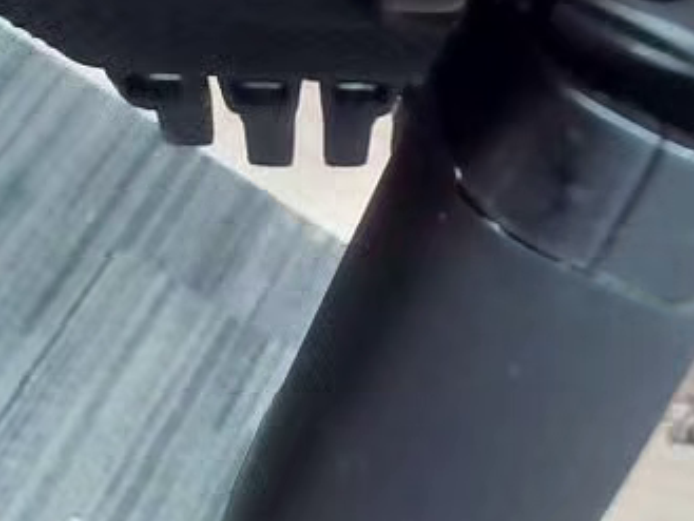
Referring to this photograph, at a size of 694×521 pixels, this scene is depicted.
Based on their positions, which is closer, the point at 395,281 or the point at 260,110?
the point at 395,281

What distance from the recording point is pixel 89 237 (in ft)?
1.857

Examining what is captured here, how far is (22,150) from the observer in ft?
1.832

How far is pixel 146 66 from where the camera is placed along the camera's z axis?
0.087 meters

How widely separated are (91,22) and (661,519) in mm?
637

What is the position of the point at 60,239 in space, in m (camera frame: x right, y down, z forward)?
(-0.252, -0.018, 0.558)

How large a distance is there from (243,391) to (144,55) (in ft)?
1.762

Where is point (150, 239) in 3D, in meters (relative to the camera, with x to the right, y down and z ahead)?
(-0.181, -0.019, 0.584)

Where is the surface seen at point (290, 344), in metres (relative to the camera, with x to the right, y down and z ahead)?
(-0.057, 0.082, 0.614)

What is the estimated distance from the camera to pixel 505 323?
50 mm

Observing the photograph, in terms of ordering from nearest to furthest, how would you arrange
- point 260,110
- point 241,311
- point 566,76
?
point 566,76 < point 260,110 < point 241,311

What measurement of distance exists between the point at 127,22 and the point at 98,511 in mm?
558

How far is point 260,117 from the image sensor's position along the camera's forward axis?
140 millimetres

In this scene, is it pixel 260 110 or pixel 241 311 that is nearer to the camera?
pixel 260 110

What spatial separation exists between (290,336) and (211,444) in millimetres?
120

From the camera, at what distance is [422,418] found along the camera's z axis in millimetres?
53

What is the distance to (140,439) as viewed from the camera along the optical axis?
55.6 cm

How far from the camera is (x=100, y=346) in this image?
55.6cm

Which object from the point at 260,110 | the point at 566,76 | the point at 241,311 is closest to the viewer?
the point at 566,76

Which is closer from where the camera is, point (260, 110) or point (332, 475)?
point (332, 475)

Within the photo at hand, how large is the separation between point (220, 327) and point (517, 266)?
1.850 ft

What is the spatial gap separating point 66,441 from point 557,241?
0.571m

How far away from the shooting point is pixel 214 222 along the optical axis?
60.6cm
